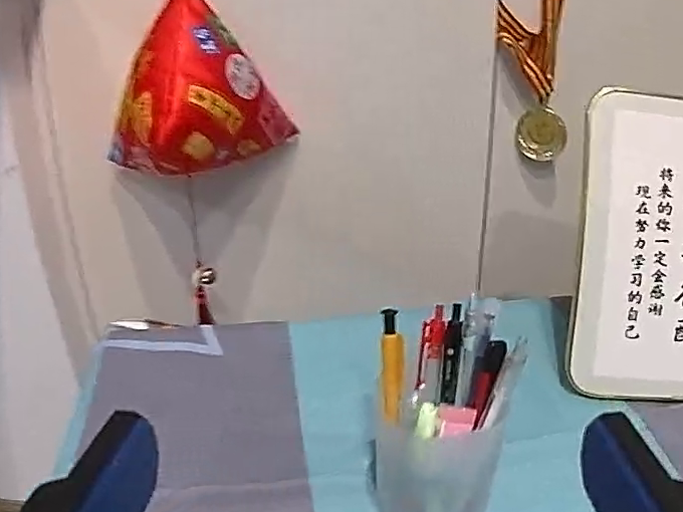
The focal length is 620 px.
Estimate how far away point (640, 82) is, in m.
0.711
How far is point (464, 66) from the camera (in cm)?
67.9
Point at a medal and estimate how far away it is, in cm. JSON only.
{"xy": [543, 136], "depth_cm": 71.5}
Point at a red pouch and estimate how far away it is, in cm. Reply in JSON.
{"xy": [198, 108], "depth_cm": 52.3}
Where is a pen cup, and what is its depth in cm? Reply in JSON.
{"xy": [432, 485], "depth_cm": 32.1}
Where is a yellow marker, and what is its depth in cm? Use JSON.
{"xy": [393, 353], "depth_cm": 33.9}
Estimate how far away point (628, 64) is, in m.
0.699
